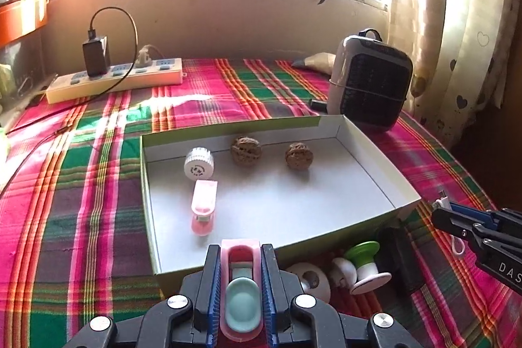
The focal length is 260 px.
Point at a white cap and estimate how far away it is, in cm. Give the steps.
Position in the image: (198, 164)
Opposite edges: (184, 163), (213, 163)
Span in the image = 213 - 184 = 29 px
Physical span ≈ 2.6 cm
Depth = focal length · physical span / span in the image = 260 · 2.6 / 29 = 23.3 cm
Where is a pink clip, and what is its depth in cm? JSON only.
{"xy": [203, 203], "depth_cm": 18.8}
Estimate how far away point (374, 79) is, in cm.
28.4
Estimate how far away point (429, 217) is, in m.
0.233
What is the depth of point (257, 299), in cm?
9.7
